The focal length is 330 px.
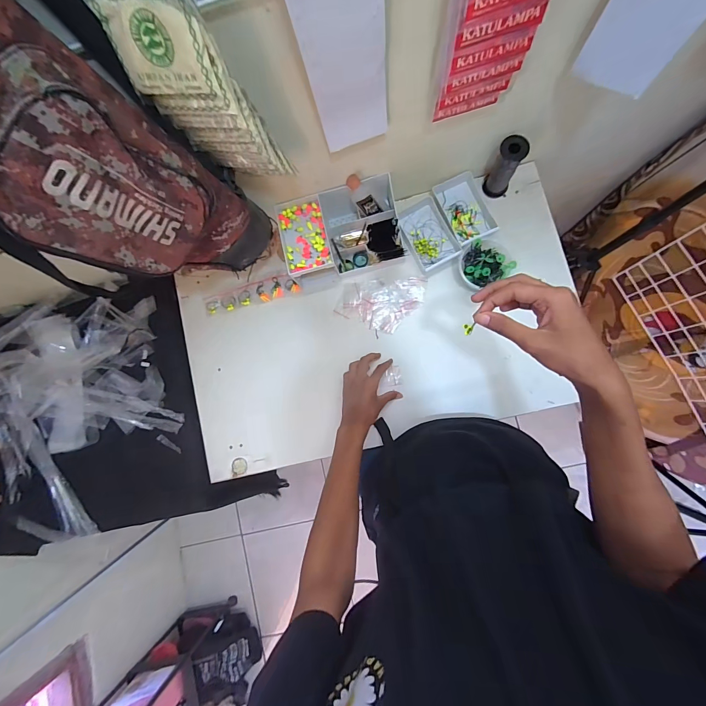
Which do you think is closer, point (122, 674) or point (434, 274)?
point (434, 274)

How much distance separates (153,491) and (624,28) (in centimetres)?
103.5

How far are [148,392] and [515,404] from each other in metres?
0.763

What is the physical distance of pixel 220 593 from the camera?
1.327m

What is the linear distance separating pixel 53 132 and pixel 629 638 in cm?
55.9

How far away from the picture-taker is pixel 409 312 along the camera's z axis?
68.9cm

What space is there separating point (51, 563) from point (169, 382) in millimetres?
727

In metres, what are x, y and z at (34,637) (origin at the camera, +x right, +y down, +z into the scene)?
(-0.782, 0.697, 0.811)

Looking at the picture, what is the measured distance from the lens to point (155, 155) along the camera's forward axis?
1.178 feet

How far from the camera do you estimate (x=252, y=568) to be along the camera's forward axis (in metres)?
1.349

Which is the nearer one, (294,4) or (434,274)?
(294,4)

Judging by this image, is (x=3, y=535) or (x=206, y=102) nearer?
(x=206, y=102)

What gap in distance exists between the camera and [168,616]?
3.990ft

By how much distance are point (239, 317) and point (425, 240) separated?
1.418 feet

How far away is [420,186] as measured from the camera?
699 mm

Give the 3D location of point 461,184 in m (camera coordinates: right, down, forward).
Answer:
(0.229, -0.355, 0.703)

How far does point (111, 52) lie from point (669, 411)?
132.3cm

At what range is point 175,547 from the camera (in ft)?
4.351

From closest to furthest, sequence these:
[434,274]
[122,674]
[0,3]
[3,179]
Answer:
1. [0,3]
2. [3,179]
3. [434,274]
4. [122,674]

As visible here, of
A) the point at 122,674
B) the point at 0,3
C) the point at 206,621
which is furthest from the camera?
the point at 206,621

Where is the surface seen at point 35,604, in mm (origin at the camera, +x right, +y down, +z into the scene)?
(-864, 686, 901)

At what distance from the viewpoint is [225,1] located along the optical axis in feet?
1.029

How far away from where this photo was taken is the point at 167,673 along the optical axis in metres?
0.990
